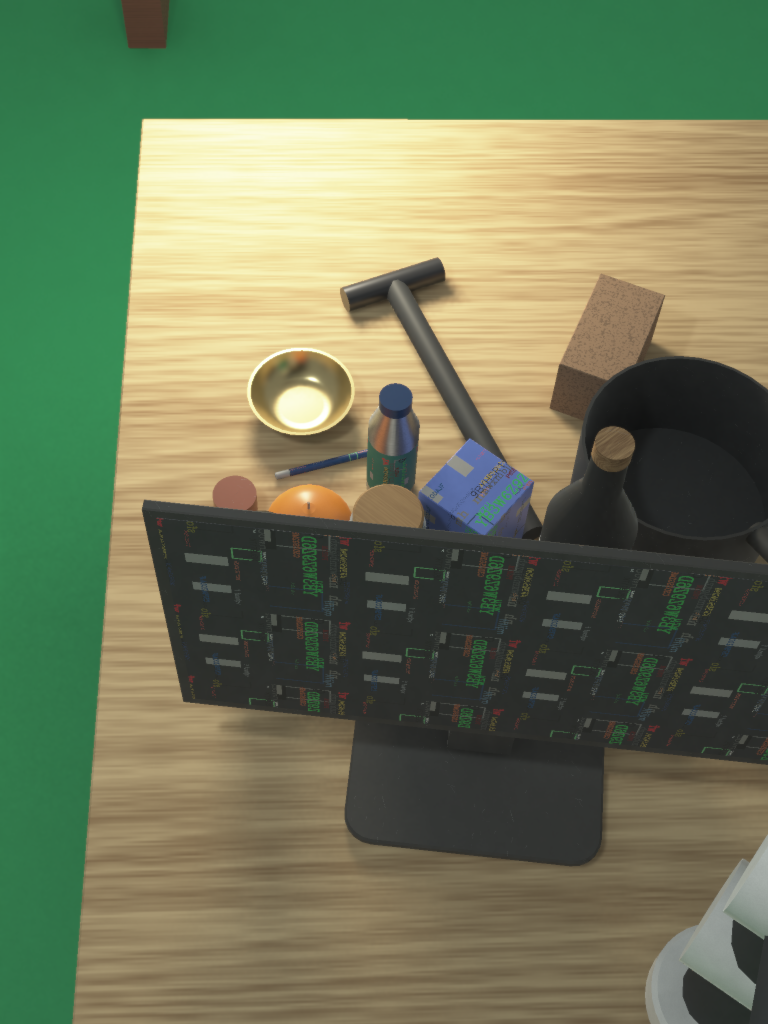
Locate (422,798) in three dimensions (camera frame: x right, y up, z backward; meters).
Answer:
(0.033, -0.245, -1.251)

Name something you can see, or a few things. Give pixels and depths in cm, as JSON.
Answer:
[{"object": "pen", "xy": [321, 464], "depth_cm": 142.6}, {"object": "pot", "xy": [689, 455], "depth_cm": 144.8}]

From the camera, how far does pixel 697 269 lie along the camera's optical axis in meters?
1.578

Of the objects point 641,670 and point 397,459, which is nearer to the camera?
point 641,670

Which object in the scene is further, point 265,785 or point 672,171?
point 672,171

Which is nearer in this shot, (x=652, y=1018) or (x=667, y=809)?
(x=652, y=1018)

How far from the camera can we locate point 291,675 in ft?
3.785

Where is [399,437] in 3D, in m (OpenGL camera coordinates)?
(0.014, 0.067, -1.318)

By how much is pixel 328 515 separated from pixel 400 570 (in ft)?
1.102

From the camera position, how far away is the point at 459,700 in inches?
45.73

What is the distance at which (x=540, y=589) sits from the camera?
3.254 ft

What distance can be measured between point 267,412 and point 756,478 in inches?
19.11

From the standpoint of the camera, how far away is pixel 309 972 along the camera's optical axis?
1.182m

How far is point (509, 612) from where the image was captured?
1025 mm

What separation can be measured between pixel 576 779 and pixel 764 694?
0.227m

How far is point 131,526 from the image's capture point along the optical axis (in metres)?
1.392

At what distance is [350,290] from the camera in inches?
59.65

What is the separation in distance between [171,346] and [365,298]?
0.207 metres
